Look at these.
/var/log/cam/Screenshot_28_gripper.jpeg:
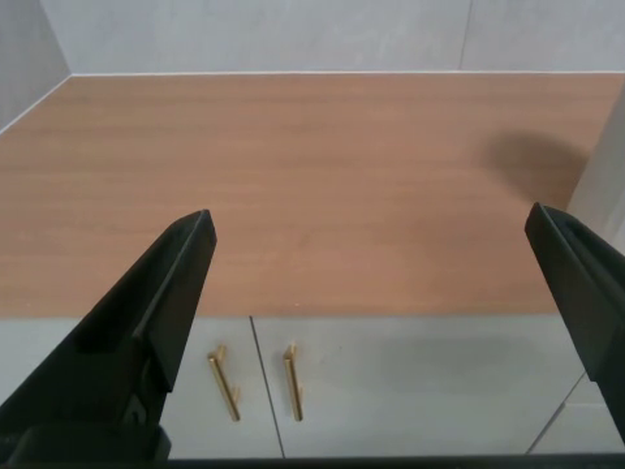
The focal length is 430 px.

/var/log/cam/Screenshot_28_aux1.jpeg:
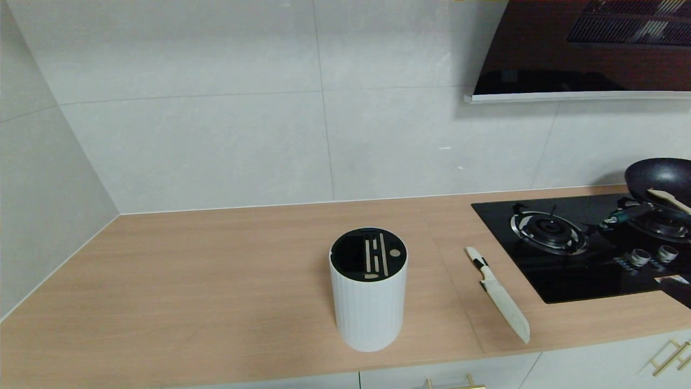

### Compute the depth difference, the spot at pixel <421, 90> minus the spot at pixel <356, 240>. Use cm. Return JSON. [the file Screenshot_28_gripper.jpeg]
{"estimate_cm": 30.0}

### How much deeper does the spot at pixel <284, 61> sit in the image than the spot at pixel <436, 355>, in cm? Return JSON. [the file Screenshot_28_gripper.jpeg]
{"estimate_cm": 38.0}

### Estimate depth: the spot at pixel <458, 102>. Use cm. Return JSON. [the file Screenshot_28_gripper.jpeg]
{"estimate_cm": 72.4}

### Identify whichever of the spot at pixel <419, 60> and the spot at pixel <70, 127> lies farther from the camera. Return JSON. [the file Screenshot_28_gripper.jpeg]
{"estimate": "spot at pixel <419, 60>"}

